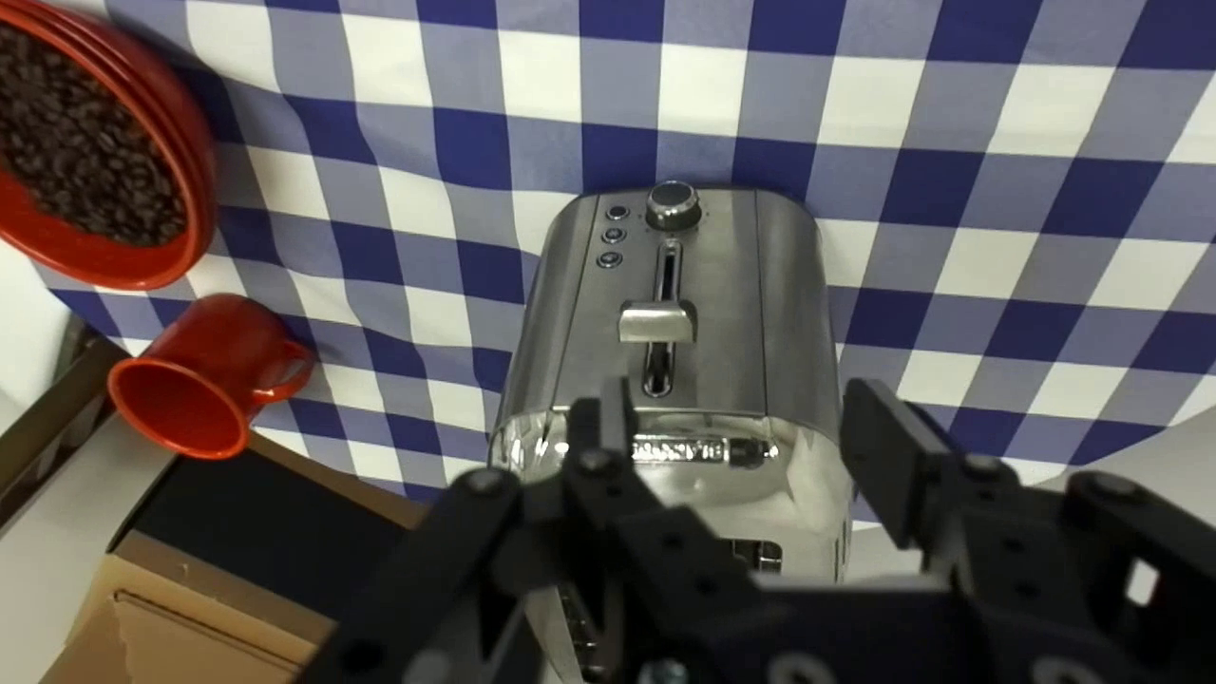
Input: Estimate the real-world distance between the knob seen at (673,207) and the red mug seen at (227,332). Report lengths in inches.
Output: approx 12.6 inches
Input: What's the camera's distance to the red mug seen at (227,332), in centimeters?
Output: The red mug seen at (227,332) sits about 46.0 centimeters away.
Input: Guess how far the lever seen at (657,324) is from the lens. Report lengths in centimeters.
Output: 25.7 centimeters or so.
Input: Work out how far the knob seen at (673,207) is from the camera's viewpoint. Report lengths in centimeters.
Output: Roughly 31.7 centimeters from the viewpoint.
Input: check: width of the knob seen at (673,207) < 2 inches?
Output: yep
